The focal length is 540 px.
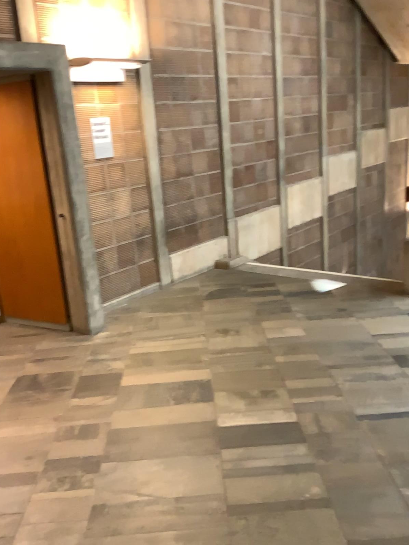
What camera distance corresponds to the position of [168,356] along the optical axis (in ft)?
12.8

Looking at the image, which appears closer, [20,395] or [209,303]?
[20,395]

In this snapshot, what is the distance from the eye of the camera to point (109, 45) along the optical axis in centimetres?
469

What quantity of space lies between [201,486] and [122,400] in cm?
99

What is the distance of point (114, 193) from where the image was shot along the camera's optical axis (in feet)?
16.1

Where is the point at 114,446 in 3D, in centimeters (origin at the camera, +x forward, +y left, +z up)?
(284, 47, -91)

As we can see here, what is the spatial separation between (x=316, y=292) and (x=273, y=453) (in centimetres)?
249

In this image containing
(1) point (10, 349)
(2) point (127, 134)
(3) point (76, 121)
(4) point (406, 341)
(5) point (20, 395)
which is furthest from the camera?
(2) point (127, 134)

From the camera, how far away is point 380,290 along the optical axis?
16.2 ft

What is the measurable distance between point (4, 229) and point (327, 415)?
3.04 meters

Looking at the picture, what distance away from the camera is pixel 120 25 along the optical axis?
474 centimetres

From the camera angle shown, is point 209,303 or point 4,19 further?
point 209,303

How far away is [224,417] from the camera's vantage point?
3.05 m

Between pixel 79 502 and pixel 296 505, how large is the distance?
96 cm

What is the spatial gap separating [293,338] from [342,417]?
3.71 ft

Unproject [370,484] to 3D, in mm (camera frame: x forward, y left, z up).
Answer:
(2427, -733, -938)

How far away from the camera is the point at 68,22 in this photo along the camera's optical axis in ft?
14.3

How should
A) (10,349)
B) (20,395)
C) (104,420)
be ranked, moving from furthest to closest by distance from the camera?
(10,349)
(20,395)
(104,420)

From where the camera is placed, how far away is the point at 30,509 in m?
2.41

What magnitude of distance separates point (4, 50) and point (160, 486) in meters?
3.00

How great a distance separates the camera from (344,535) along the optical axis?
2.16 metres

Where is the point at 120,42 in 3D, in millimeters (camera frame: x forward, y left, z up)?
(4764, 756, 2059)

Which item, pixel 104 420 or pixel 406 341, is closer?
pixel 104 420
